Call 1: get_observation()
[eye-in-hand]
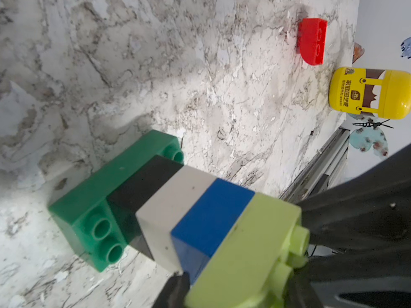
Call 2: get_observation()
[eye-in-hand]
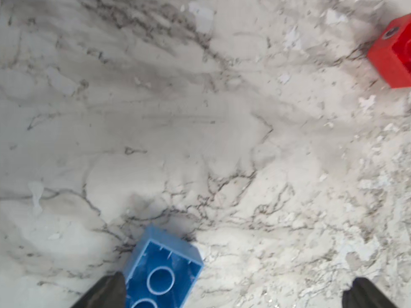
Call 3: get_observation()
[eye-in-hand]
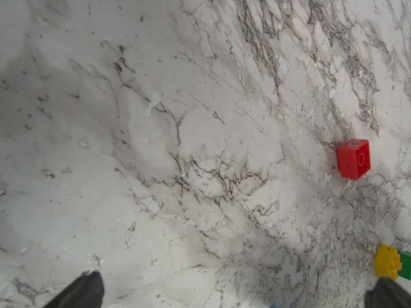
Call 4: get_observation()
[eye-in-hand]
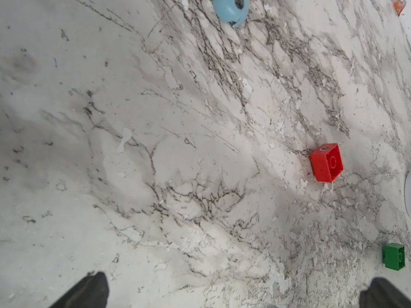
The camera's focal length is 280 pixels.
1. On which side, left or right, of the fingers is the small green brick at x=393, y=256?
I'm going with right.
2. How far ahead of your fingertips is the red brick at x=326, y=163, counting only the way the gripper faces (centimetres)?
About 19.6cm.
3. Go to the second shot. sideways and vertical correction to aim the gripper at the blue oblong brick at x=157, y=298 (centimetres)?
Go 3.9cm left and 5.1cm down.
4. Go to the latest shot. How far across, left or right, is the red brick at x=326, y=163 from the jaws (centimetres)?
About 10.3cm right.
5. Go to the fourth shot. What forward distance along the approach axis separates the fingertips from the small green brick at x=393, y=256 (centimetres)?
Around 24.1cm to go.
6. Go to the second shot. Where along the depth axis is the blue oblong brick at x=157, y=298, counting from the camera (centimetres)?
Looks like 14.5cm.
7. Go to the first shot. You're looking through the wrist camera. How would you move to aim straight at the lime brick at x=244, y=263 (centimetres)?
The move is 0.4cm right and 1.5cm up.
